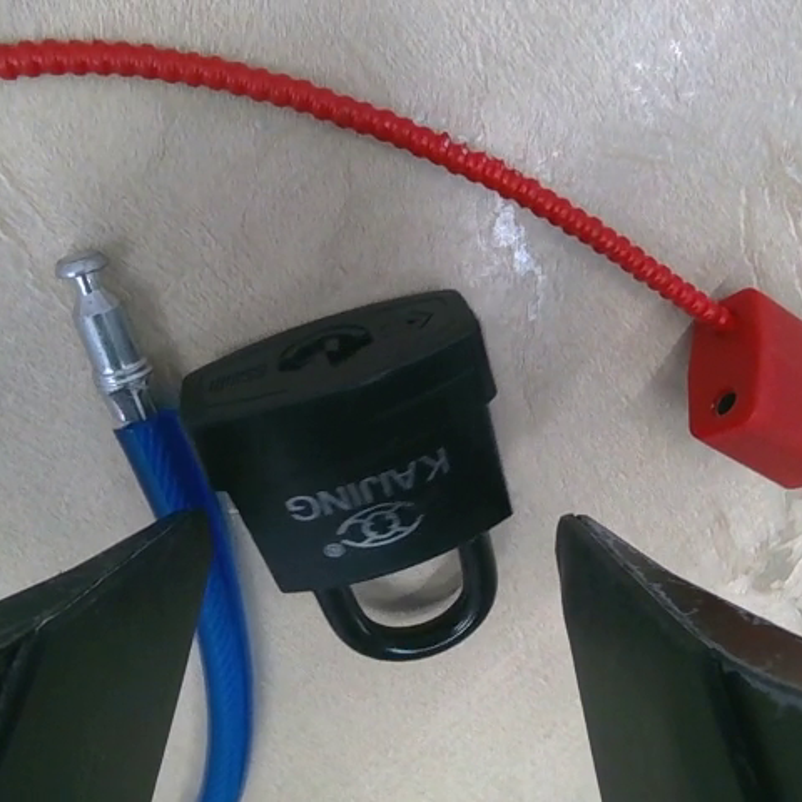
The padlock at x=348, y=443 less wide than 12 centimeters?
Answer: Yep.
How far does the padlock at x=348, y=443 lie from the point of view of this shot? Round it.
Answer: Somewhere near 0.13 meters.
